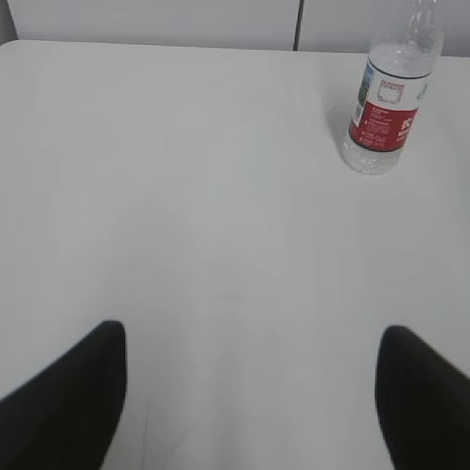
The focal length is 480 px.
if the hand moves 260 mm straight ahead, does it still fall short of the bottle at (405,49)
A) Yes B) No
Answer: A
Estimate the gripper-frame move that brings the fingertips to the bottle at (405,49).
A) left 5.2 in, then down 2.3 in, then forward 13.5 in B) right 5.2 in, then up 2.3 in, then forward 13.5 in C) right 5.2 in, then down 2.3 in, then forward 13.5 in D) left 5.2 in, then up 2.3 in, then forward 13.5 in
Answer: B
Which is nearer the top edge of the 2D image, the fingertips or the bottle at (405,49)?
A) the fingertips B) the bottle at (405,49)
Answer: B
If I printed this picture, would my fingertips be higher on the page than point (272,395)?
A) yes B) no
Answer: A
